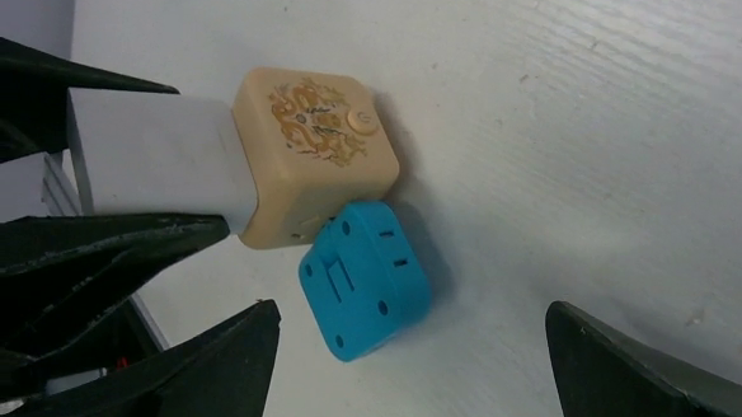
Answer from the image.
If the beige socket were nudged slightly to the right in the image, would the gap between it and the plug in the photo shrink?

No

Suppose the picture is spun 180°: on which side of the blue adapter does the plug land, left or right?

Right

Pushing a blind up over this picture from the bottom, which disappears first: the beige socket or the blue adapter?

The blue adapter

